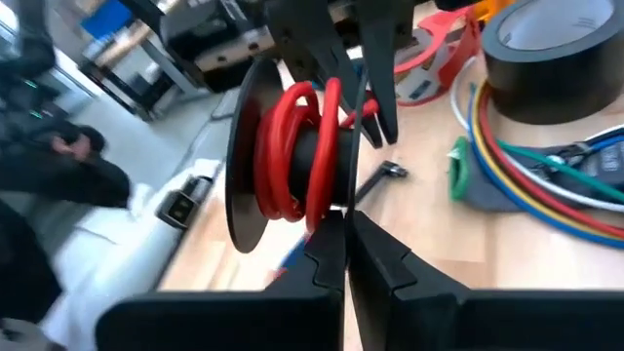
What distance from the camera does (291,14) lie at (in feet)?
0.488

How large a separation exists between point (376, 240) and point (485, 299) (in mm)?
46

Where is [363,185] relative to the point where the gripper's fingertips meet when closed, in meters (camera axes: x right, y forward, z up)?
(0.045, 0.232, 0.006)

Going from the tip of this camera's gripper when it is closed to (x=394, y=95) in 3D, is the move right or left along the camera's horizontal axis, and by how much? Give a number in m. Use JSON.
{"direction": "right", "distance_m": 0.027}

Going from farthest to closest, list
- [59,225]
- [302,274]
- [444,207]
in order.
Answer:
[59,225] → [444,207] → [302,274]

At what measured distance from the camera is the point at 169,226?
48.7cm

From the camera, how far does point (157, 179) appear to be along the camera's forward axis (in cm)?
247.5

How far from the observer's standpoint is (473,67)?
1.248ft

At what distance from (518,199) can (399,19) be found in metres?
0.181

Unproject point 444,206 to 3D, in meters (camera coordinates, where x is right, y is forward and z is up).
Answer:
(0.123, 0.292, -0.030)

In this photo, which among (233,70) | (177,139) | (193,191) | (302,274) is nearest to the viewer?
(302,274)

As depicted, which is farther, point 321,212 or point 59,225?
point 59,225

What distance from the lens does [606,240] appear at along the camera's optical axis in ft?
0.690

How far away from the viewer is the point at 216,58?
18.1 centimetres

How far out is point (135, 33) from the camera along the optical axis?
2800 millimetres

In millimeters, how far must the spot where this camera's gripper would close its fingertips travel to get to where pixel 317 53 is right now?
88

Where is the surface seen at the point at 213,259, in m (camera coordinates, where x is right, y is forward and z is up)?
(-0.127, 0.409, -0.111)

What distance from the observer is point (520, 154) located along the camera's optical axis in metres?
0.264

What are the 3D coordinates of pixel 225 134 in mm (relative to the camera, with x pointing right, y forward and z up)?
(-648, 2407, 304)

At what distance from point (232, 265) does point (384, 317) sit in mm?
349

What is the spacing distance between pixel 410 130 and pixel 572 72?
0.517ft

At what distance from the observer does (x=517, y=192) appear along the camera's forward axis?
0.256 m

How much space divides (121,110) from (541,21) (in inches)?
177.42

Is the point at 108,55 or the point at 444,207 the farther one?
the point at 108,55

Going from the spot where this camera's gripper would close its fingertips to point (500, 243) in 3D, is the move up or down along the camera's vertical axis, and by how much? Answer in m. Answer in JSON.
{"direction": "down", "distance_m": 0.036}

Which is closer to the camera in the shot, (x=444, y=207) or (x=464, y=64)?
(x=444, y=207)

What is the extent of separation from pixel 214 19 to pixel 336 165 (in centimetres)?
10.6
